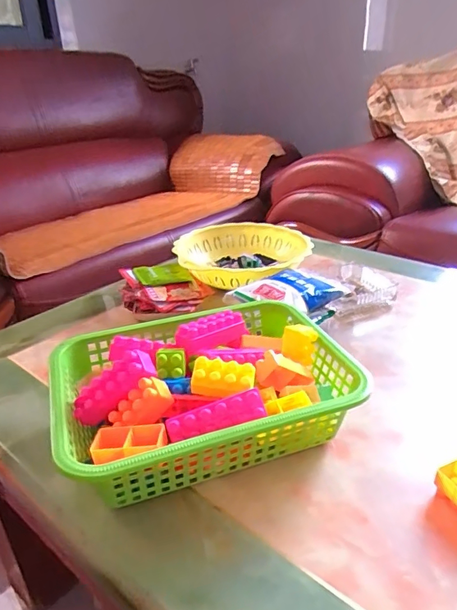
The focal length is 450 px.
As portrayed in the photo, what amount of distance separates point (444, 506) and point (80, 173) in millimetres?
1693

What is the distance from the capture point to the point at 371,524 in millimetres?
387

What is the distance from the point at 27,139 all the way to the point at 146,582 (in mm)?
1718

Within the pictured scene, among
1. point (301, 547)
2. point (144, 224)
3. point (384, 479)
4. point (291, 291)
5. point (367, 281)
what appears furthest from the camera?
point (144, 224)

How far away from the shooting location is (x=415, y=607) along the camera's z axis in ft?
1.078

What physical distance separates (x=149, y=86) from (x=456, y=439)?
78.99 inches

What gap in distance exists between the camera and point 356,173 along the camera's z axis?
1547 millimetres

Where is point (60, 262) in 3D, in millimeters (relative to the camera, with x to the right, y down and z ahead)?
(-439, -112, 1176)

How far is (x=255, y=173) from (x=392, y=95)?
674mm

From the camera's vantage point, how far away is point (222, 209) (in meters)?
1.615

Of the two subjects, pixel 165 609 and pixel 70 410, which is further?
pixel 70 410

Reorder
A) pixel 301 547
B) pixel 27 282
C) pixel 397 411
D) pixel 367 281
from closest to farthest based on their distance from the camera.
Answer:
pixel 301 547 < pixel 397 411 < pixel 367 281 < pixel 27 282

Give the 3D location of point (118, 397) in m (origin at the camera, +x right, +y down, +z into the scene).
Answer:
(-0.106, 0.090, 0.434)

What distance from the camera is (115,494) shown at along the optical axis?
389 millimetres

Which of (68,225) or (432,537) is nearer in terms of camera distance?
(432,537)

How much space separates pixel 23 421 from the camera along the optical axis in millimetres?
517

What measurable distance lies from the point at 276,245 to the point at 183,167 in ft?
3.791

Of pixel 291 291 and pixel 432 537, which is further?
pixel 291 291

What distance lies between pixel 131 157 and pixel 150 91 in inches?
16.01

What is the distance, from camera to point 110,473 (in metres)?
0.349

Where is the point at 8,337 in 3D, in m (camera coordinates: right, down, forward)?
(-0.337, 0.050, 0.686)

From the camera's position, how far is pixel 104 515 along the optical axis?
1.326 ft

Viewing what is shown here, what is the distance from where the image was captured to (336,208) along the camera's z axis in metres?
1.445
